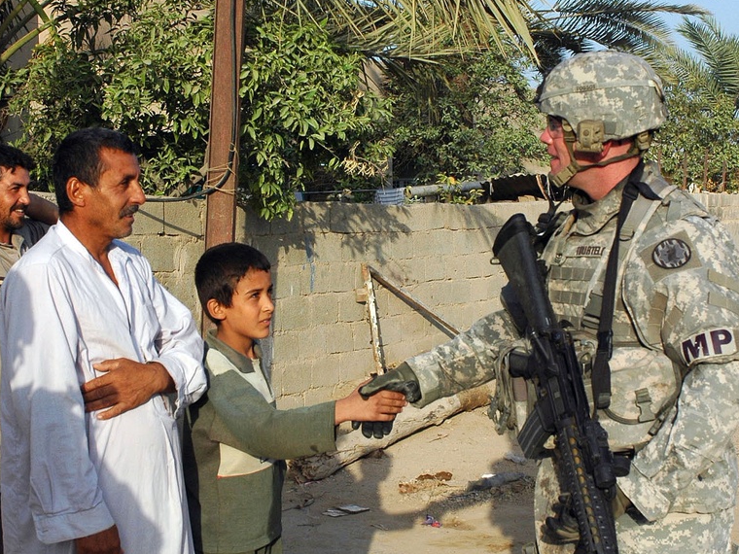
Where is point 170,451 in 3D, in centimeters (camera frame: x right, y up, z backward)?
(-51, -45, -253)

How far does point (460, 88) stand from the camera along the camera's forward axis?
1380 cm

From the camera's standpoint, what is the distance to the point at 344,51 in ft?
25.0

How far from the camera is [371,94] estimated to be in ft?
23.1

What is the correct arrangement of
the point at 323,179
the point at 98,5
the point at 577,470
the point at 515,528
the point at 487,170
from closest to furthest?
the point at 577,470 < the point at 515,528 < the point at 98,5 < the point at 323,179 < the point at 487,170

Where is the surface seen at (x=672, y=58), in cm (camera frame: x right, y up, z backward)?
(635, 457, -2066)

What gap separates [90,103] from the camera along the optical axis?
6.59 m

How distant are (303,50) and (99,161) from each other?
13.8 ft

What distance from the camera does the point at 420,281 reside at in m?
8.61

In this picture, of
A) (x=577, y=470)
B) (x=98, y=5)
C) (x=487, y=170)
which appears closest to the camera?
(x=577, y=470)

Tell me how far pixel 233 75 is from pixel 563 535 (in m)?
3.81

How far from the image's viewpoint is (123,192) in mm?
2593

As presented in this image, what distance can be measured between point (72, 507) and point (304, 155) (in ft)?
15.6

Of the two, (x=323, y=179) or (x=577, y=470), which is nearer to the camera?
(x=577, y=470)

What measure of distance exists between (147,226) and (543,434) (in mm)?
4057

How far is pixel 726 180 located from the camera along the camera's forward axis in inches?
845

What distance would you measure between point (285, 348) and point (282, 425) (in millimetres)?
4736

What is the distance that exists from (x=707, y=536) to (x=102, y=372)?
5.13 ft

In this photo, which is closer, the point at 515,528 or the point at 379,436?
the point at 379,436

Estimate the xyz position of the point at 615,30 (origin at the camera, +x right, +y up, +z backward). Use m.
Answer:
(3.21, 3.21, -12.83)

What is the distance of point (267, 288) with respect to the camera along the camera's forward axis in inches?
112

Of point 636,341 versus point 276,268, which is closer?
point 636,341

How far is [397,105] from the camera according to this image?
46.3 feet
